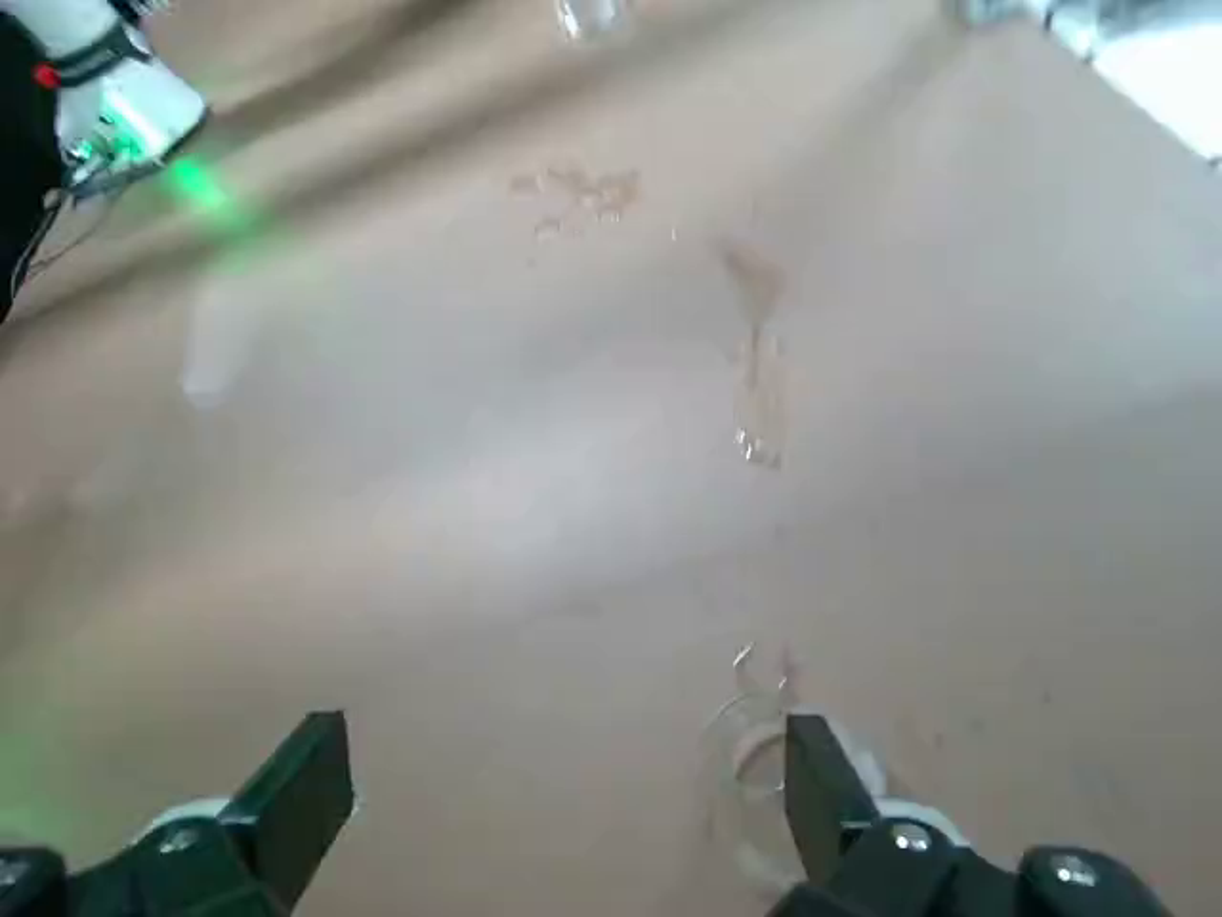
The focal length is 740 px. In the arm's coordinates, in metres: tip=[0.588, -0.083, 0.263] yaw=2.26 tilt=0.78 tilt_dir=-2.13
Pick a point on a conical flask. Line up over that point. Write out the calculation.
Conical flask: at (757, 776)
Where the gripper would land: (759, 863)
Error right in the picture ≈ 0.004 m
Error up in the picture ≈ 0.041 m
Picture right, in the arm's axes = (cos(yaw), sin(yaw)) = (cos(2.26), sin(2.26)) = (-0.636, 0.772)
Picture up, in the arm's axes = (-sin(yaw), cos(yaw)) = (-0.772, -0.636)
Move = error right × picture right + error up × picture up = 0.004 × (-0.636, 0.772) + 0.041 × (-0.772, -0.636) = (-0.034, -0.023) m
Target = tip + move = (0.588, -0.083) + (-0.034, -0.023) = (0.554, -0.106) m
Length of the move = √((-0.034)² + (-0.023)²) = 0.041 m
Lined up before moving (within 0.02 m)? 0.041 ≥ 0.02, so no
